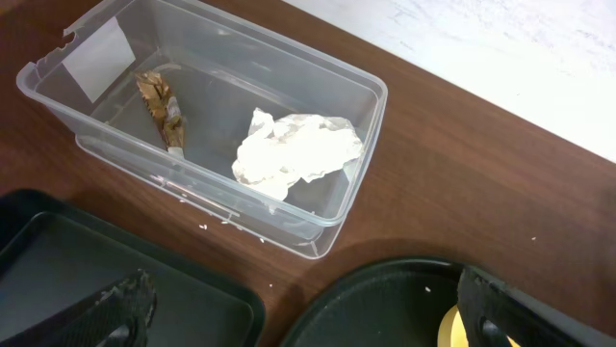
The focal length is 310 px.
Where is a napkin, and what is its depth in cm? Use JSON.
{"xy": [293, 149], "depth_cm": 35.2}
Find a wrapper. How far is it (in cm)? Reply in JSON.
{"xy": [162, 110], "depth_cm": 38.0}
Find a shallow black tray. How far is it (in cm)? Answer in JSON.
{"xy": [66, 255], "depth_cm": 30.8}
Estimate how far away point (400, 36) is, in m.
0.50
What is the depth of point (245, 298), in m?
0.32
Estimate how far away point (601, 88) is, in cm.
43.4
